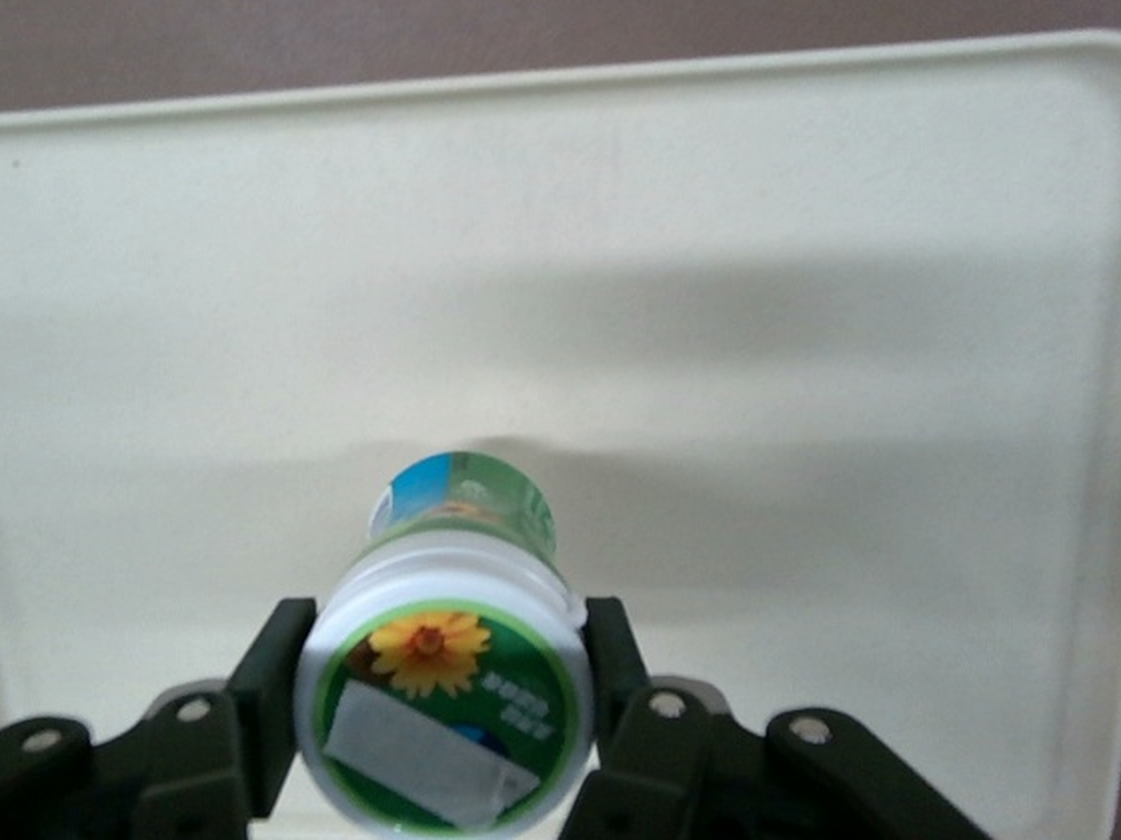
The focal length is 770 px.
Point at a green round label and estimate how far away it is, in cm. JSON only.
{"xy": [445, 705], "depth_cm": 13.2}
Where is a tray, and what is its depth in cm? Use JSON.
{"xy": [783, 311], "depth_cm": 22.1}
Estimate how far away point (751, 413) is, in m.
0.229
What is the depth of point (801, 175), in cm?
21.2
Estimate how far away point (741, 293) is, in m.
0.221
